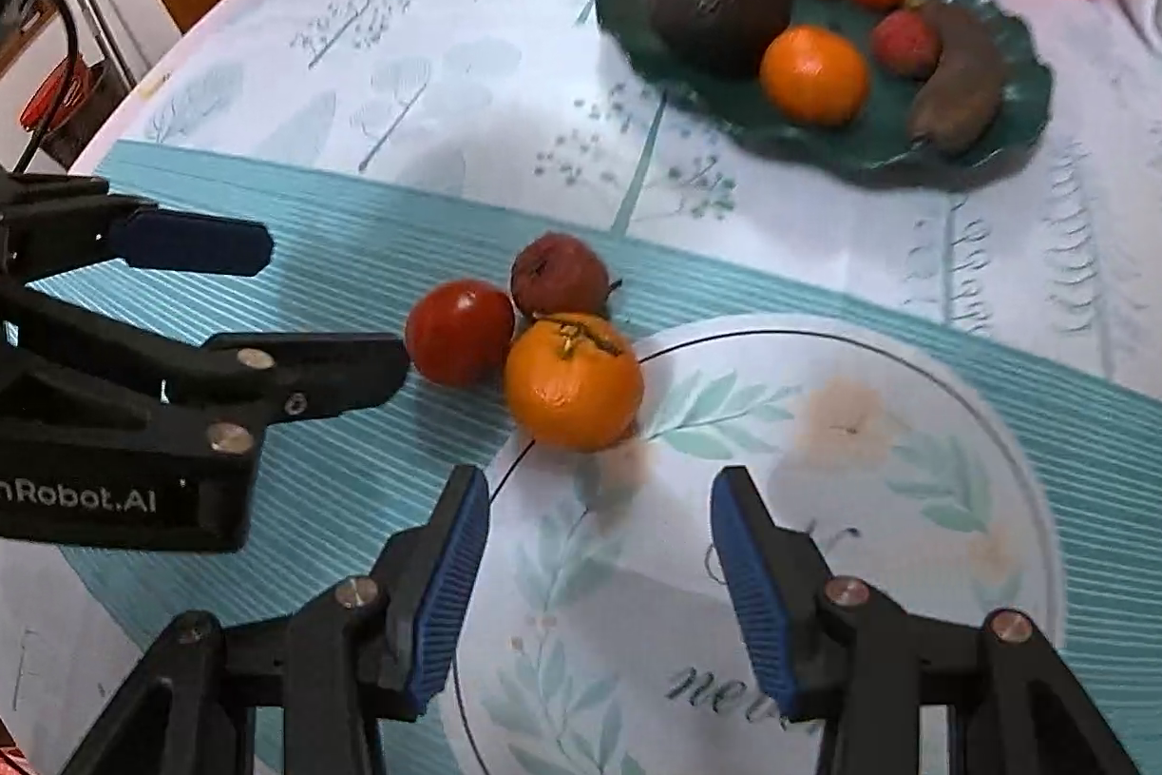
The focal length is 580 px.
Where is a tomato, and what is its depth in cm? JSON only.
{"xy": [459, 332], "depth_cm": 17.0}
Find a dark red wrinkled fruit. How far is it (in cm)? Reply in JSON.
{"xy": [560, 275], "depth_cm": 17.5}
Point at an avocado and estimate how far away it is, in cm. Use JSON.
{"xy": [720, 1], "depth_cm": 20.5}
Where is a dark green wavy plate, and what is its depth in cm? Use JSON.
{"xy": [1024, 121], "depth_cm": 19.7}
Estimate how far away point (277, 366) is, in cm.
10.0
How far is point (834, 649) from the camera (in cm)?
7.1
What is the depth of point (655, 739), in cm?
13.2
